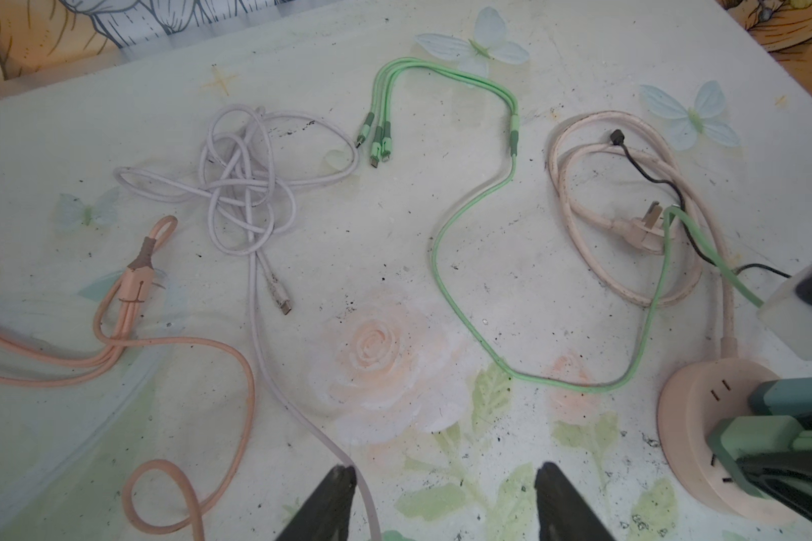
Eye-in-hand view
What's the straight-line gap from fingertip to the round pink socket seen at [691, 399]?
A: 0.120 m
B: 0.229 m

B: 0.229 m

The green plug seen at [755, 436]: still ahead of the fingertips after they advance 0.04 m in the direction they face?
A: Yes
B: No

A: Yes

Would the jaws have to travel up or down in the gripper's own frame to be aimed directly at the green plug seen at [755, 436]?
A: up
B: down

B: down

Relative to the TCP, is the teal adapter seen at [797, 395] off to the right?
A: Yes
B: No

A: Yes

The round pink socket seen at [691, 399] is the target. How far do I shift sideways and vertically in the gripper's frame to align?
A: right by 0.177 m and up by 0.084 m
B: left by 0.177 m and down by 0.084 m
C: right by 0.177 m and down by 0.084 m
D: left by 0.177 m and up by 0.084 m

C: right by 0.177 m and down by 0.084 m

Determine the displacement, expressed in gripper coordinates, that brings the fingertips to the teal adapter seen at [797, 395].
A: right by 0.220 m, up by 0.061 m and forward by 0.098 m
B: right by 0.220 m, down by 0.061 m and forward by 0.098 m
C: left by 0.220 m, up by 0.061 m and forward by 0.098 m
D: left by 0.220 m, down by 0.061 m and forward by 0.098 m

B: right by 0.220 m, down by 0.061 m and forward by 0.098 m

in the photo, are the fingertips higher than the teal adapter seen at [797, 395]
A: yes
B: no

B: no

